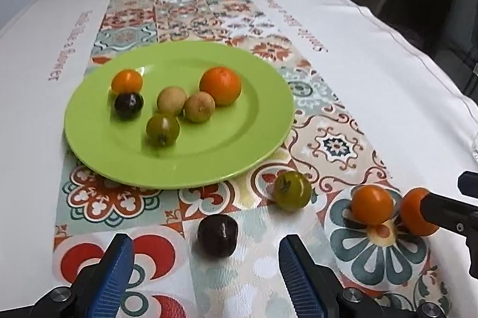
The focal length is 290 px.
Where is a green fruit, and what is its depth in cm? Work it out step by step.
Pixel: (161, 130)
Opposite edges: (146, 127), (179, 133)
Size in the image = √((179 - 146)² + (133 - 127)²) = 34 px
True size ≈ 2.7 cm
Distance = focal length · true size / size in the image = 290 · 2.7 / 34 = 23.0 cm
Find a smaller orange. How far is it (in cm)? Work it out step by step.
Pixel: (218, 82)
Opposite edges: (206, 71), (236, 98)
Size in the image = √((236 - 206)² + (98 - 71)²) = 40 px
True size ≈ 3.8 cm
Distance = focal length · true size / size in the image = 290 · 3.8 / 40 = 27.6 cm
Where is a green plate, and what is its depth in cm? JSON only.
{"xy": [244, 132], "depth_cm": 24.3}
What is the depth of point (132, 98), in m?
0.25
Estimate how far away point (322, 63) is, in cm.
34.3
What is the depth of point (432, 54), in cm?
106.5
